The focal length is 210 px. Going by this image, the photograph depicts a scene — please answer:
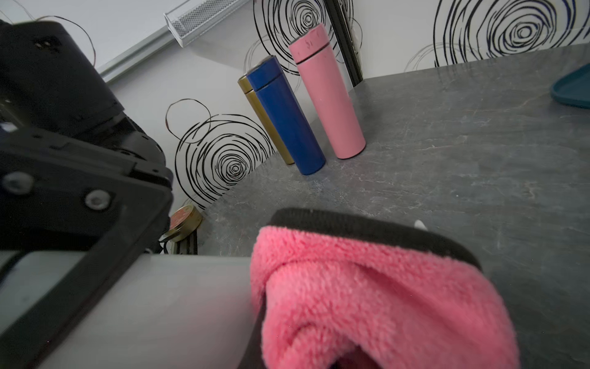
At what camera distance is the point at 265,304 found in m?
0.069

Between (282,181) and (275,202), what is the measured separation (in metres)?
0.071

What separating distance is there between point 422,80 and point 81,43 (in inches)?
31.55

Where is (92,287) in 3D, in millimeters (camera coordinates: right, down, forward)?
(-60, 29, 62)

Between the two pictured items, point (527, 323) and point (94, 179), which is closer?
point (94, 179)

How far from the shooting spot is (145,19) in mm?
504

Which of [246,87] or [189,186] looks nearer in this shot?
[246,87]

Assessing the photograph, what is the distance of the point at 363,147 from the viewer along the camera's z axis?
41.0 cm

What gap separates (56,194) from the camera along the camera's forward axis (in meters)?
0.072

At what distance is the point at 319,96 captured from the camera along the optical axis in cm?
36.3

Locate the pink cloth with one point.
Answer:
[367, 303]

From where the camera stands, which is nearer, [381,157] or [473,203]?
[473,203]

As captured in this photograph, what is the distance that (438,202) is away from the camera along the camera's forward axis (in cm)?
25.1

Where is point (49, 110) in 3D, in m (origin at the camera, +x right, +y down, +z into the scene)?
(-0.153, -0.044, 0.132)

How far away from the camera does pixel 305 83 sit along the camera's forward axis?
36.3 centimetres

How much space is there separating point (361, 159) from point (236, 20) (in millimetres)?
520

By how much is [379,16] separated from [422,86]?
10.99 inches

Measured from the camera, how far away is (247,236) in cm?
41.1
